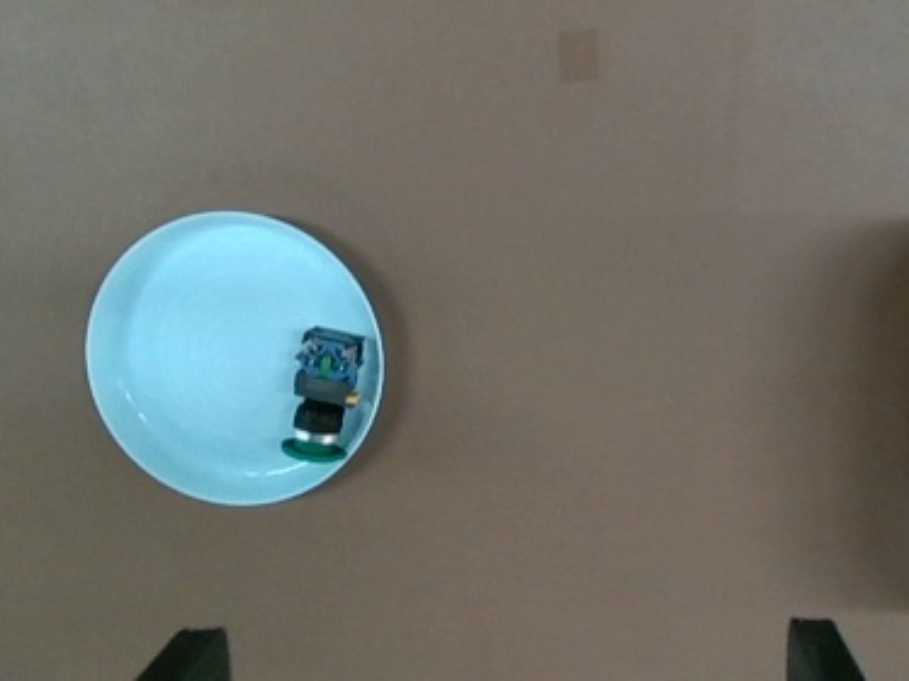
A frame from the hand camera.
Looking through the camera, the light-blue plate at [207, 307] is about 23.2 inches away.
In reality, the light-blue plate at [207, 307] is 7.2 inches wide.
